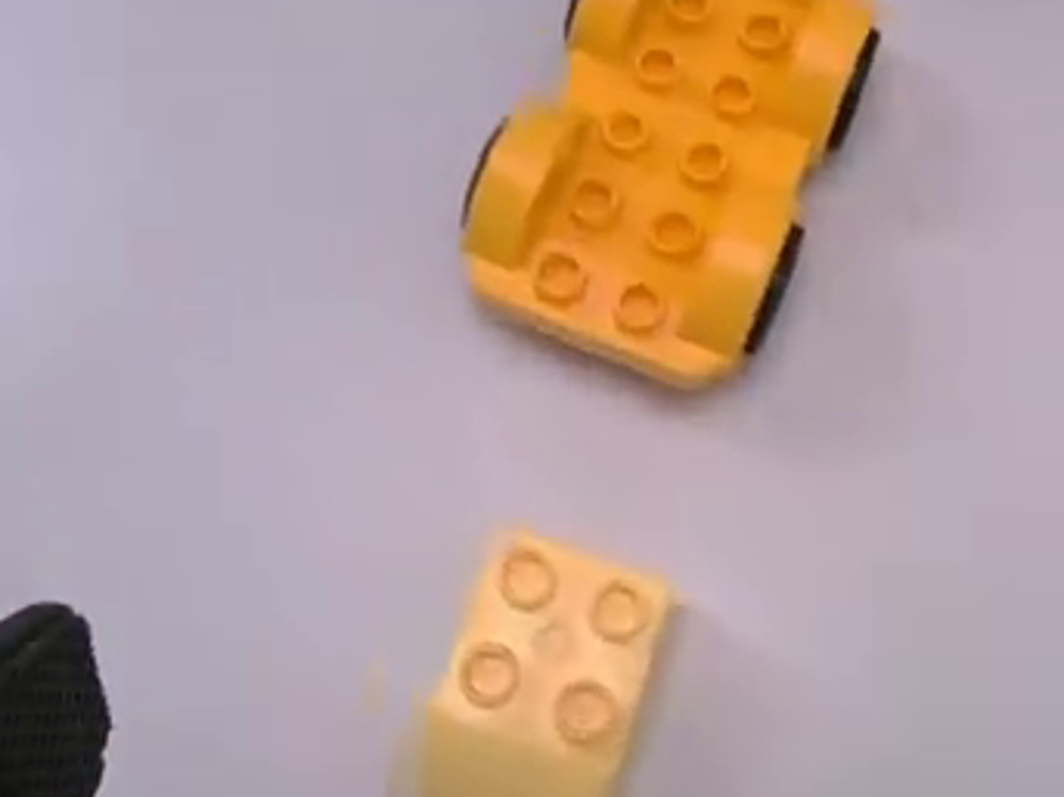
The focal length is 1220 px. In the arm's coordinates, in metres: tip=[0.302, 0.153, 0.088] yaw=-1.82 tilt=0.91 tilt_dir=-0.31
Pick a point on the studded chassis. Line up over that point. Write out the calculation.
Studded chassis: at (671, 147)
Going straight down, the gripper lands at: (634, 740)
Offset right in the image ≈ 0.006 m
Offset up in the image ≈ 0.105 m
Image right, in the arm's axes = (cos(yaw), sin(yaw)) = (cos(-1.82), sin(-1.82)) = (-0.247, -0.969)
Image up, in the arm's axes = (-sin(yaw), cos(yaw)) = (0.969, -0.247)
Move = offset right × image right + offset up × image up = 0.006 × (-0.247, -0.969) + 0.105 × (0.969, -0.247) = (0.100, -0.032) m
Target = tip + move = (0.302, 0.153) + (0.100, -0.032) = (0.402, 0.121) m
Length of the move = √(0.100² + (-0.032)²) = 0.105 m
Lined up to begin with (within 0.02 m)? 0.105 ≥ 0.02, so no
